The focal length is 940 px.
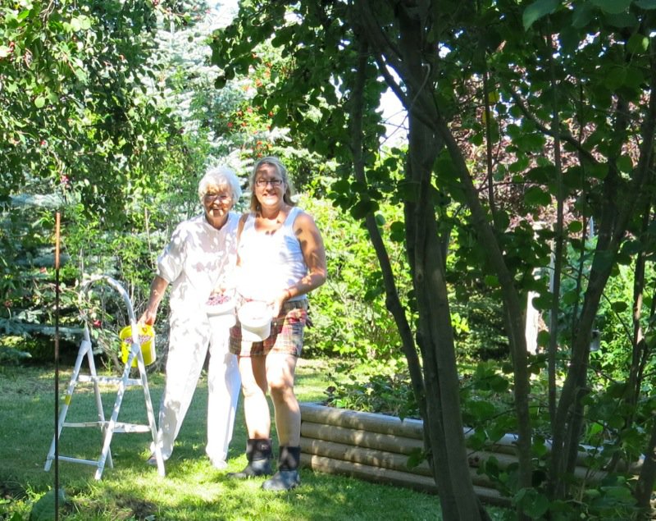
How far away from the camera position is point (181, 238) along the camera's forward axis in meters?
5.84

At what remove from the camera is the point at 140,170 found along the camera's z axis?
6.27m

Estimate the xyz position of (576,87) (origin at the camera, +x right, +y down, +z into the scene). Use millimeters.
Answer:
(604, -420, 2279)

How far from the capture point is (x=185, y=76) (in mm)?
15086

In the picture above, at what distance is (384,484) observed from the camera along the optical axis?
5121 mm

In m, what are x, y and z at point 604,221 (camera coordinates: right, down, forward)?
(0.63, -0.09, 2.14)

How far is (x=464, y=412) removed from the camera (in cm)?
260

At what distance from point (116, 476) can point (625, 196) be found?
4.05m

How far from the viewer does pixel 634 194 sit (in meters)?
1.84

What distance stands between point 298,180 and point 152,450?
39.5 feet

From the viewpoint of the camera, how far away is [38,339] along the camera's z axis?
14.0 meters

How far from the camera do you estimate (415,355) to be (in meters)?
2.38

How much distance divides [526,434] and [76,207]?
32.5 feet

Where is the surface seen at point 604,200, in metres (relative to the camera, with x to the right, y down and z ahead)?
(0.64, -0.14, 2.17)

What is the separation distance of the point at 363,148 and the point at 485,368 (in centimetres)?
78

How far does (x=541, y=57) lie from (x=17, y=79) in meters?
3.42

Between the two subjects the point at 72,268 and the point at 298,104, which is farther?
the point at 72,268

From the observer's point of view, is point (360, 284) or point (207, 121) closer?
point (360, 284)

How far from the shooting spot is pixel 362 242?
10.8 meters

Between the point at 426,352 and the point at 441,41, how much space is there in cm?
80

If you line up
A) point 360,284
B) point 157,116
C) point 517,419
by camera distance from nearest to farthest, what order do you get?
1. point 517,419
2. point 157,116
3. point 360,284

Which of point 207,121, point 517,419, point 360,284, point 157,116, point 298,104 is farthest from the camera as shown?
point 207,121

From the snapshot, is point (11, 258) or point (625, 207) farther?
point (11, 258)
